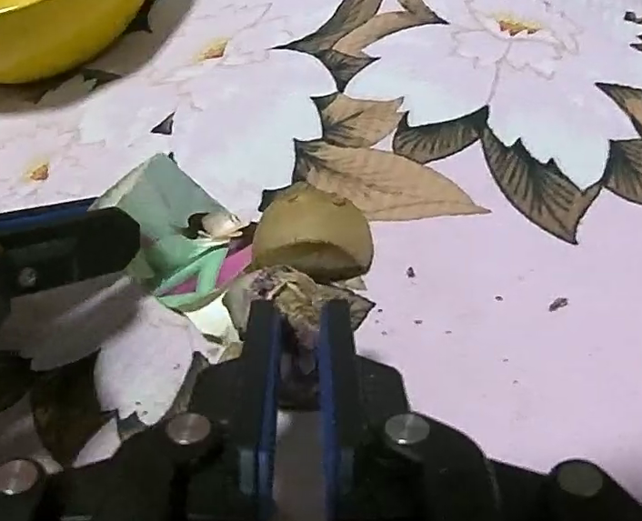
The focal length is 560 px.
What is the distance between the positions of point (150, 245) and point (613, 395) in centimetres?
13.4

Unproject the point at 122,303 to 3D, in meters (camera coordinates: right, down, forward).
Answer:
(-0.060, 0.014, 0.162)

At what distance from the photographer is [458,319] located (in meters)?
0.144

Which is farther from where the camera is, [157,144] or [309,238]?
[157,144]

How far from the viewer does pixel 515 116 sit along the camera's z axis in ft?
0.544

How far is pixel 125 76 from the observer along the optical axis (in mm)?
225

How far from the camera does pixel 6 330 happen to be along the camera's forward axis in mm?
155

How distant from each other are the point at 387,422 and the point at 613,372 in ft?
0.252

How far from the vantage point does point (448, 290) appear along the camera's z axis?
0.491ft

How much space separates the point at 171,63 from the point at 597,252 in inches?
7.20

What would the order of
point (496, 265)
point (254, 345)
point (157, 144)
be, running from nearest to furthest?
point (254, 345) → point (496, 265) → point (157, 144)

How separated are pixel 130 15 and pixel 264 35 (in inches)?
2.70

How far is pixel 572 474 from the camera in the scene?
66 millimetres

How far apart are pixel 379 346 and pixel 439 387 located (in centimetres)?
2.0

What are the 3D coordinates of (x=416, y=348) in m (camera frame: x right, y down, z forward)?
(0.025, 0.023, 0.143)

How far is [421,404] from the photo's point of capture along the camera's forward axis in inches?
5.26

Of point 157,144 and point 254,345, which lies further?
point 157,144

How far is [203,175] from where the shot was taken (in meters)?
0.190

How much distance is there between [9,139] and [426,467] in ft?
0.710

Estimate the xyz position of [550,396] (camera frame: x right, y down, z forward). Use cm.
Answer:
(5.6, 3.4, 12.5)

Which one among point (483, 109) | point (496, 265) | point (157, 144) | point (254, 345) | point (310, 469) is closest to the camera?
point (254, 345)

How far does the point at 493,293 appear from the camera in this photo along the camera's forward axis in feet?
0.478
